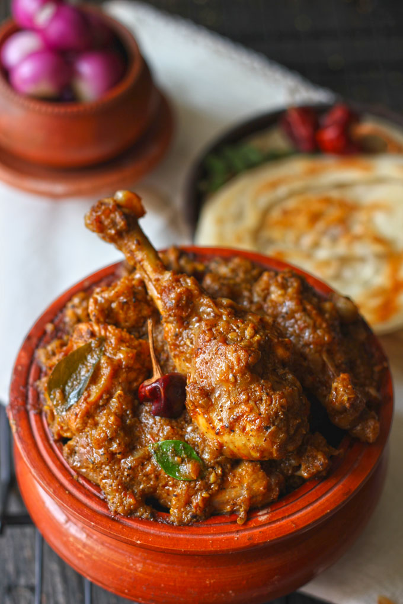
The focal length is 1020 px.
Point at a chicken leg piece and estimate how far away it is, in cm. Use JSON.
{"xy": [214, 349], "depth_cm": 42.4}
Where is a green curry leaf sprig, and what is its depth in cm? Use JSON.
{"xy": [233, 163], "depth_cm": 72.5}
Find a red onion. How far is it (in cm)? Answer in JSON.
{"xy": [41, 74], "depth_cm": 66.9}
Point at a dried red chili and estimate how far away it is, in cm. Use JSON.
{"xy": [162, 388], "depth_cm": 43.2}
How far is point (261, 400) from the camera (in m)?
0.417
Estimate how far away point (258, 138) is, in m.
0.759
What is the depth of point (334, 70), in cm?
89.2
